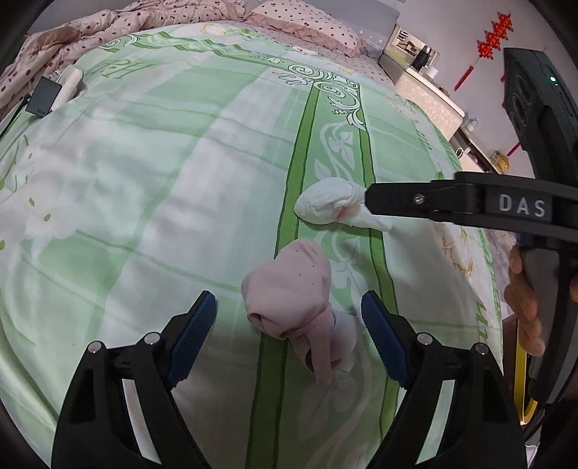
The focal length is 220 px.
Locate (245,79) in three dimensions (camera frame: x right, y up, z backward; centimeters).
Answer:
(-7.1, 24.8, -28.7)

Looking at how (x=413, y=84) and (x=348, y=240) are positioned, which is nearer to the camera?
(x=348, y=240)

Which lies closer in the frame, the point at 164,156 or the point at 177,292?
the point at 177,292

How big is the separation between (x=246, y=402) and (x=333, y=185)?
155mm

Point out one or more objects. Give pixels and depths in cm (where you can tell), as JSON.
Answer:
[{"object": "green flowered bed sheet", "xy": [144, 202], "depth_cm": 13.8}, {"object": "spotted quilt", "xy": [90, 33]}, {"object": "dark charger", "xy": [43, 97]}, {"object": "pink tied bag", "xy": [289, 292], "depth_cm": 9.6}]

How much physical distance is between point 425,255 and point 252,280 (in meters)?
0.183

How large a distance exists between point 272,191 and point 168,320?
0.423ft

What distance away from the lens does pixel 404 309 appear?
0.501ft

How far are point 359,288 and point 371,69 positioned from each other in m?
1.215

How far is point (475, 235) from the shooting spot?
248 mm

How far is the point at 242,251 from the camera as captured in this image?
146 millimetres

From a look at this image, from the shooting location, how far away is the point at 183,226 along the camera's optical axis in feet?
0.460

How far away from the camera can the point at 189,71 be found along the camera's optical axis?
0.260 metres

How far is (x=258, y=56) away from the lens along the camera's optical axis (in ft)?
1.223

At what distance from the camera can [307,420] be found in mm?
91

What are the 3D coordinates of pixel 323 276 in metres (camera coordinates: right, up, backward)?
(0.016, -0.021, -0.108)

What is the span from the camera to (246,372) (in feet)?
0.330

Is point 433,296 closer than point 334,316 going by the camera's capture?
No
